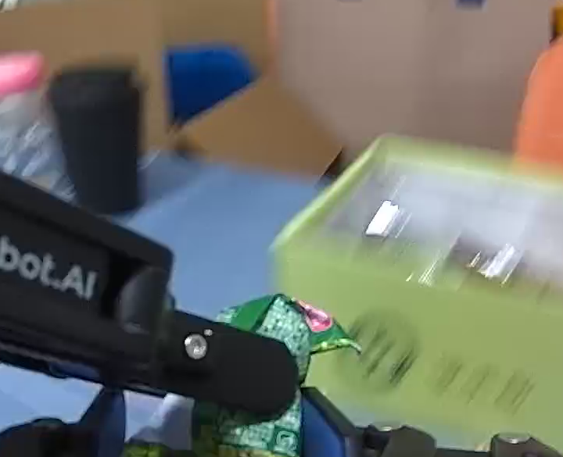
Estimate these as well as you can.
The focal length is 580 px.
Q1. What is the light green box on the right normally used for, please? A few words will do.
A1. Holding or storing items

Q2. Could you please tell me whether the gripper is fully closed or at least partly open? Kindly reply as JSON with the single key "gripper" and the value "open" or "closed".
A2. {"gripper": "open"}

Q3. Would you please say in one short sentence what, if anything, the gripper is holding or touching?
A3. The gripper appears to be holding a small, shiny green wrapped item with a patterned wrapper.

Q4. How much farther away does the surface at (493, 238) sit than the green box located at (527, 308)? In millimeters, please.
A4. Around 154 mm.

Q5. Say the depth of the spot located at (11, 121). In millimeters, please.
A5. Around 493 mm.

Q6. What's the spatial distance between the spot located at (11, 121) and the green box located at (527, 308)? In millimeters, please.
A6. Around 461 mm.

